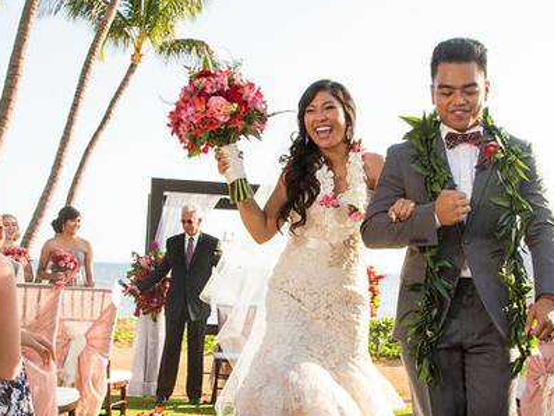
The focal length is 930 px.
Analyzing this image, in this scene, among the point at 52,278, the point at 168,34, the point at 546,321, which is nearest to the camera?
the point at 546,321

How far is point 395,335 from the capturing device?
4539mm

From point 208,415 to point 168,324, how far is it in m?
1.62

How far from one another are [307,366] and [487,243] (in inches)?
46.3

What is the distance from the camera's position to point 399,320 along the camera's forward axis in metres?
4.44

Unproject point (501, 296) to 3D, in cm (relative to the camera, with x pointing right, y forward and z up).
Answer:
(103, 423, -41)

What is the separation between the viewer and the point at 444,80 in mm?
4430

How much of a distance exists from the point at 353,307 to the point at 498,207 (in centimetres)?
120

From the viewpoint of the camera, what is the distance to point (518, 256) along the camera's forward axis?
4369 mm

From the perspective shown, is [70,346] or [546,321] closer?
[546,321]

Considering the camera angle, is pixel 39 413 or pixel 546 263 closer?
pixel 546 263

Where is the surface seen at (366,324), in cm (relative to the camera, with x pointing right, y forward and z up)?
(51, 527, -66)

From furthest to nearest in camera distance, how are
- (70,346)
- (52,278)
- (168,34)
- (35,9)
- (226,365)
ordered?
1. (168,34)
2. (35,9)
3. (226,365)
4. (52,278)
5. (70,346)

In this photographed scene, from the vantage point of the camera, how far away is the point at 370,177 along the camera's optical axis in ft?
17.7

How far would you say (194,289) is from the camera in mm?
11965

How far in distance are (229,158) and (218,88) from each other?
14.7 inches

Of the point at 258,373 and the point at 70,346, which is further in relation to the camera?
the point at 70,346

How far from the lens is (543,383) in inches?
267

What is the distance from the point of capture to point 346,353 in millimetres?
5127

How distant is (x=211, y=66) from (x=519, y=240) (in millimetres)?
1956

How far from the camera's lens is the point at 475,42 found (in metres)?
4.38

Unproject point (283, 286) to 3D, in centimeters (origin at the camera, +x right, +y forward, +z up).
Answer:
(4, 521, -44)

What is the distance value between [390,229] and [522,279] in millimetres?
683
